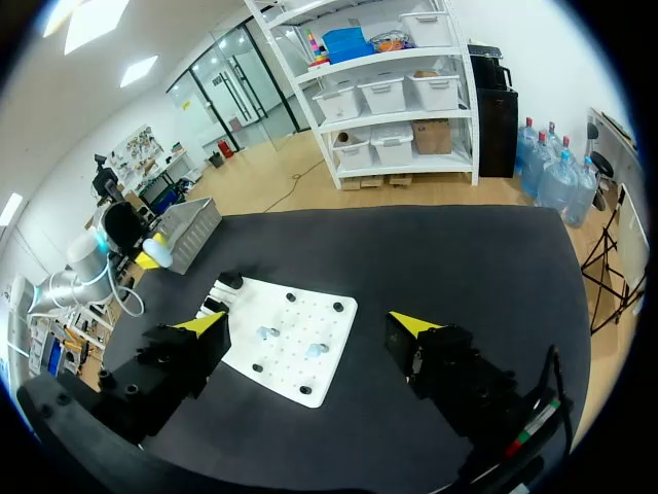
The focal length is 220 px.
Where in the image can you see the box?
(190,220)

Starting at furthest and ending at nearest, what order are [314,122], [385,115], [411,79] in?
1. [314,122]
2. [385,115]
3. [411,79]

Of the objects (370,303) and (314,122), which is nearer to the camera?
(370,303)

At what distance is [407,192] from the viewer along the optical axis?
1495 millimetres

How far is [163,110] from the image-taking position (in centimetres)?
330.0

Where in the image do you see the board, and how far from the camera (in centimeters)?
(293, 355), 26.3 centimeters

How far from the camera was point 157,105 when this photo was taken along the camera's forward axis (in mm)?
3131

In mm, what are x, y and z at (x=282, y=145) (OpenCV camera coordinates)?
(-541, -1529, 3265)

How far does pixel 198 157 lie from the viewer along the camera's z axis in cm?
427.8

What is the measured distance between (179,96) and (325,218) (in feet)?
17.08

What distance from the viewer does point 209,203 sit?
1.869 feet

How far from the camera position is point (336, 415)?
194mm

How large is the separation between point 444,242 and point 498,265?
96 mm

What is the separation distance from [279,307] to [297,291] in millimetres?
38

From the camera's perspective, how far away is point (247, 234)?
51.0 cm

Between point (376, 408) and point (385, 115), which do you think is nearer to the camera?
point (376, 408)

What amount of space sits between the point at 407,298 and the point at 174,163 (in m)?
4.92

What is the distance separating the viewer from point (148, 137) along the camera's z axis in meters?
3.15

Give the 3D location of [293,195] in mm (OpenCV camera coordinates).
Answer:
(-215, -437, 2075)
